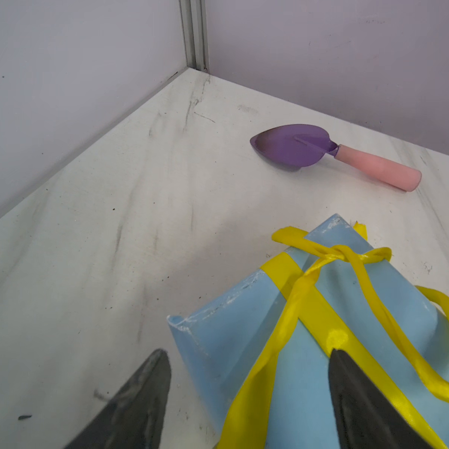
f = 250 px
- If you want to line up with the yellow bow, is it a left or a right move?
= right
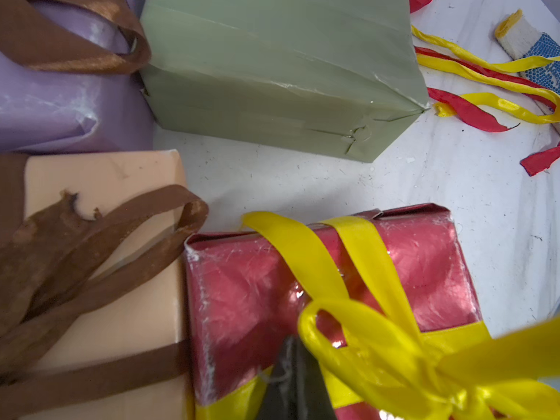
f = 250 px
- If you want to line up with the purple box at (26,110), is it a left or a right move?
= left
